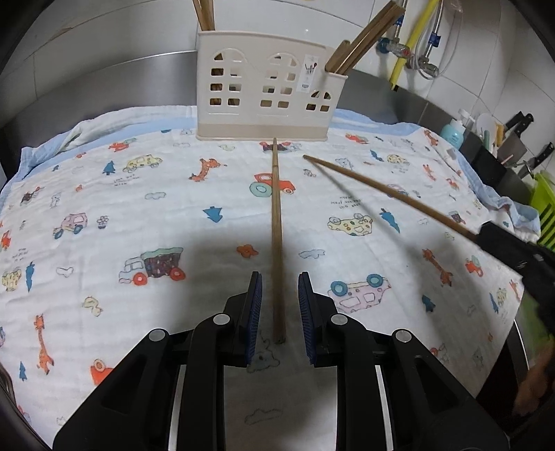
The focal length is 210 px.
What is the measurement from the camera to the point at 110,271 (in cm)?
12.0

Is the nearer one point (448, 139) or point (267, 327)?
point (267, 327)

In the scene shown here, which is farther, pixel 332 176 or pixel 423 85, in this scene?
pixel 423 85

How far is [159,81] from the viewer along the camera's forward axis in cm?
23.7

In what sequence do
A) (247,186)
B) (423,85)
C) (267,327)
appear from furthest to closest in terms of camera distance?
(423,85)
(247,186)
(267,327)

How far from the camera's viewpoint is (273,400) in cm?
9.3

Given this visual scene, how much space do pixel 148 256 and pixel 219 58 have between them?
210 millimetres

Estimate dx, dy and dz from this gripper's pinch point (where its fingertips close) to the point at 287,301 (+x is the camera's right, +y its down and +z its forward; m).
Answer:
(0.005, 0.017, 0.007)

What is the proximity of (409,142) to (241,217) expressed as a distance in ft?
1.49

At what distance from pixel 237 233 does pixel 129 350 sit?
0.394ft

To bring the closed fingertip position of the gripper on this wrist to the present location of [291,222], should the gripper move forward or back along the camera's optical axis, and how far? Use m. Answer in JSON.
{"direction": "forward", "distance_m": 0.052}

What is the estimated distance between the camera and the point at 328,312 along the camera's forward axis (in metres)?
0.09

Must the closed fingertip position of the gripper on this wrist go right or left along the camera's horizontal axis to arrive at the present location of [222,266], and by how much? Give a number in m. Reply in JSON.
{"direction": "left", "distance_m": 0.040}

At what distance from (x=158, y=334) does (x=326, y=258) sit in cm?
13.2

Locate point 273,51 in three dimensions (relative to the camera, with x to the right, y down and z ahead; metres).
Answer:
(-0.007, -0.191, 0.178)

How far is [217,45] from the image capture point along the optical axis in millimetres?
160

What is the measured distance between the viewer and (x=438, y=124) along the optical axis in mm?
445

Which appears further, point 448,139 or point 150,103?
point 448,139

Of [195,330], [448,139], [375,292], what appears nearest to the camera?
[195,330]

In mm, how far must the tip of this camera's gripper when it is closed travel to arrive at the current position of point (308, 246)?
48

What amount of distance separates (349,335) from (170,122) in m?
0.34

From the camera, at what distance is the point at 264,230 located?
0.17 metres

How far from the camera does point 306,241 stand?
0.17 m

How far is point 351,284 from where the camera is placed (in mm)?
153

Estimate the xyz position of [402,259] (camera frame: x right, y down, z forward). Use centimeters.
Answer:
(11.6, 3.3, 17.7)

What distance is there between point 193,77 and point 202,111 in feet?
0.35

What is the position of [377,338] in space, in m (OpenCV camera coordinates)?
(0.038, 0.045, 0.069)
